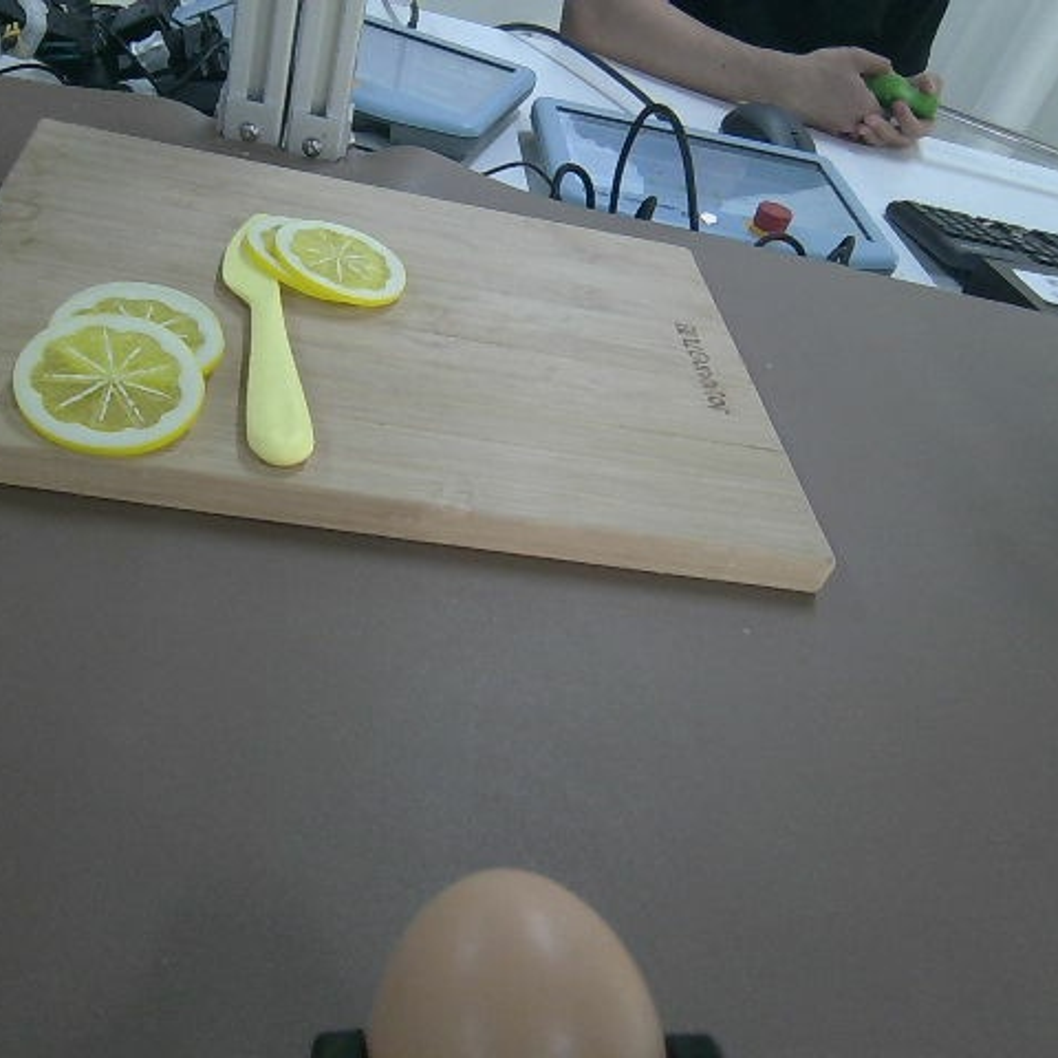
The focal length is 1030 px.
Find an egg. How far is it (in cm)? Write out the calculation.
Location: (503, 970)
Endpoints: (389, 963), (633, 963)
Span in pixels = 633 − 389 = 244 px
True span ≈ 3.9 cm
Distance = focal length × true span ÷ span in pixels = 1030 × 3.9 ÷ 244 = 16.5 cm
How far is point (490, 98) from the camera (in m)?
0.906
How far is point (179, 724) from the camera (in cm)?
27.7
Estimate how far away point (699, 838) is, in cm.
28.9
